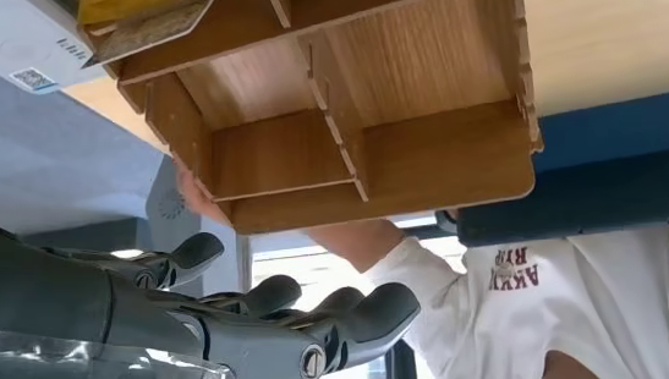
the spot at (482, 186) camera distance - 32.3 cm.
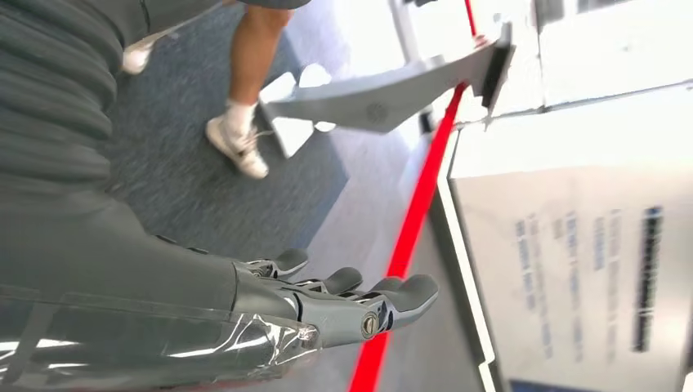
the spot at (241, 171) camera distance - 139.5 cm.
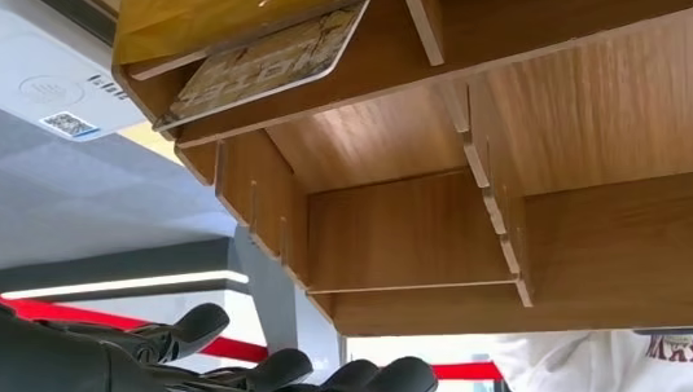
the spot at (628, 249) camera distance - 24.5 cm.
